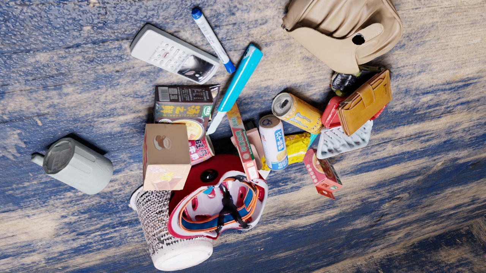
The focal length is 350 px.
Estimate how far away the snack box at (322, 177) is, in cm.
100.2
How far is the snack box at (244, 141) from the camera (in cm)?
70.4
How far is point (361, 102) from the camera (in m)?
0.72
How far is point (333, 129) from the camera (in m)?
0.81
